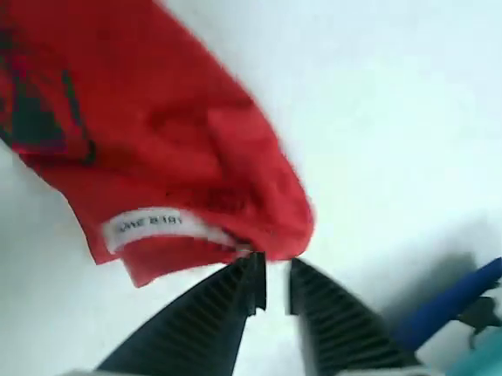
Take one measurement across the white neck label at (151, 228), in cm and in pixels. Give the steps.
Real size: about 6.2 cm
Edge pixels: (101, 232), (214, 225)
Size in pixels = sqrt((214 - 101)^2 + (232 - 225)^2) = 113 px
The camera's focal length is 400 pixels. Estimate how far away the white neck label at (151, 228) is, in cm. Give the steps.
Depth = focal length * real size / size in pixels = 400 * 6.2 / 113 = 21.9 cm
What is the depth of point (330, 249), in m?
0.25
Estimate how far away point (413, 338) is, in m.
0.24
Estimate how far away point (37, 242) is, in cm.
22.0
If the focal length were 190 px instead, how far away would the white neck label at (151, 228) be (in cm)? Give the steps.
Depth = focal length * real size / size in pixels = 190 * 6.2 / 113 = 10.4 cm
